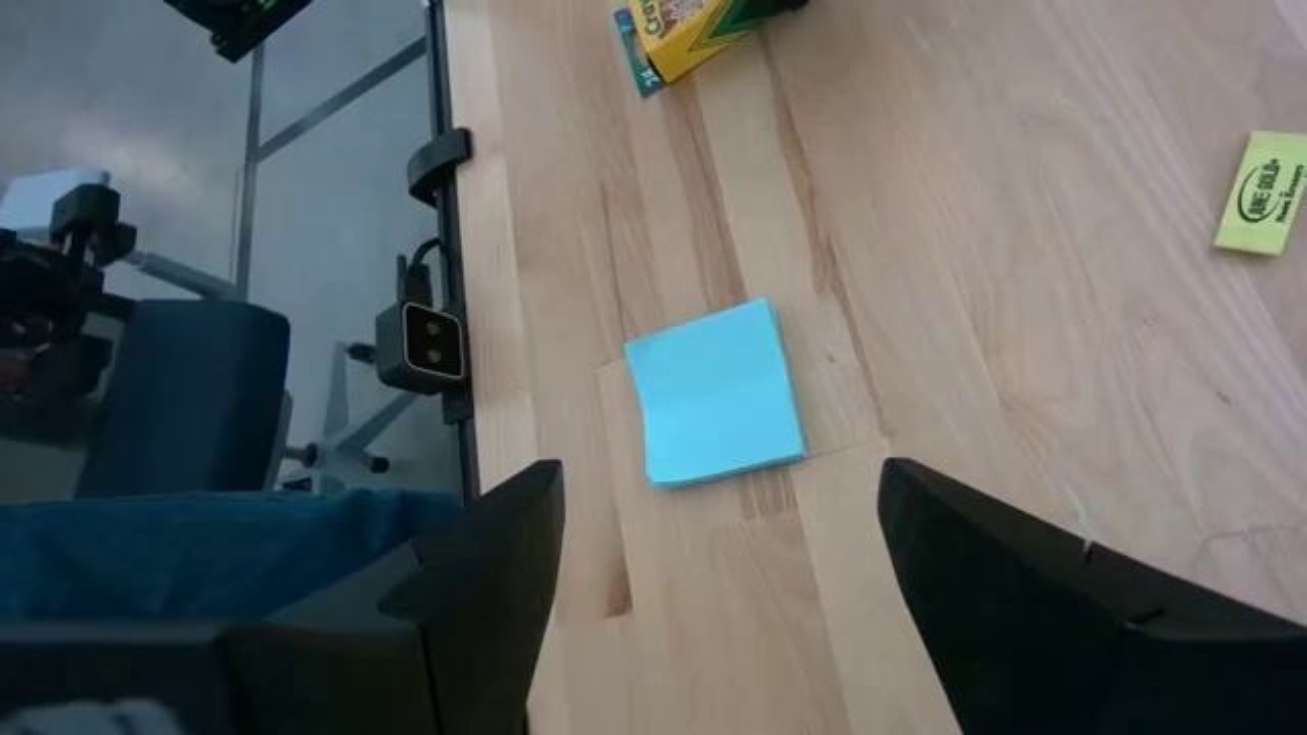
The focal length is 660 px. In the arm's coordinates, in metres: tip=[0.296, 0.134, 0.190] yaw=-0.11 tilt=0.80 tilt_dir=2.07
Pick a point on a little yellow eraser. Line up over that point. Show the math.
Little yellow eraser: at (1259, 207)
Going straight down, the gripper lands at: (922, 525)
Offset right in the image ≈ 0.129 m
Offset up in the image ≈ 0.111 m
Image right, in the arm's axes = (cos(yaw), sin(yaw)) = (cos(-0.11), sin(-0.11)) = (0.994, -0.110)
Image up, in the arm's axes = (-sin(yaw), cos(yaw)) = (0.110, 0.994)
Move = offset right × image right + offset up × image up = 0.129 × (0.994, -0.110) + 0.111 × (0.110, 0.994) = (0.140, 0.096) m
Target = tip + move = (0.296, 0.134) + (0.140, 0.096) = (0.436, 0.230) m
Distance to move = √(0.140² + 0.096²) = 0.170 m
Lined up already (within 0.02 m)? 0.170 ≥ 0.02, so no
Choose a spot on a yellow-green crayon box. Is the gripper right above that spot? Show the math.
Yellow-green crayon box: at (687, 29)
Going straight down, the gripper lands at: (922, 525)
Offset right in the image ≈ -0.086 m
Offset up in the image ≈ 0.259 m
Image right, in the arm's axes = (cos(yaw), sin(yaw)) = (cos(-0.11), sin(-0.11)) = (0.994, -0.110)
Image up, in the arm's axes = (-sin(yaw), cos(yaw)) = (0.110, 0.994)
Move = offset right × image right + offset up × image up = -0.086 × (0.994, -0.110) + 0.259 × (0.110, 0.994) = (-0.057, 0.267) m
Target = tip + move = (0.296, 0.134) + (-0.057, 0.267) = (0.239, 0.401) m
Distance to move = √((-0.057)² + 0.267²) = 0.273 m
Lined up (within 0.02 m)? 0.273 ≥ 0.02, so no
